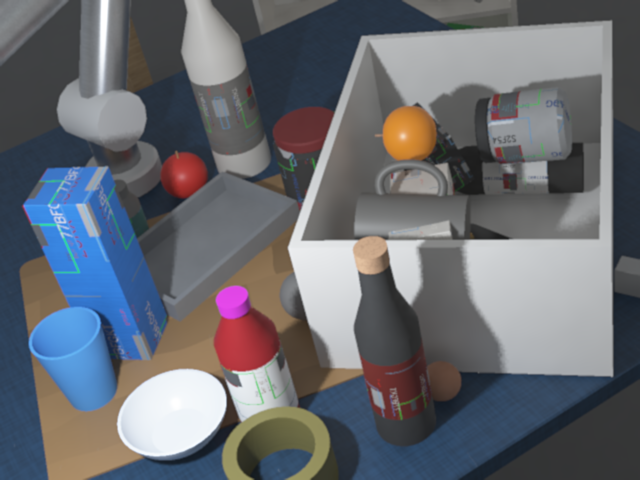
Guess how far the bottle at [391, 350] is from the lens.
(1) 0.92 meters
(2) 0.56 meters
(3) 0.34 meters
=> 1
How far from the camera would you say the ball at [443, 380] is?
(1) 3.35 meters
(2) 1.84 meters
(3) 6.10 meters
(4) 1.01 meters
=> 4
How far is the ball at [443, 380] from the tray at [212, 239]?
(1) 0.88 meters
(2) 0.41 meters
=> 2
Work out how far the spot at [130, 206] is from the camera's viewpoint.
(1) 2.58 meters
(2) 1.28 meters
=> 2
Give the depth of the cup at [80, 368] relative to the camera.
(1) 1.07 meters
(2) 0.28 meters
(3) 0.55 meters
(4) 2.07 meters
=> 1
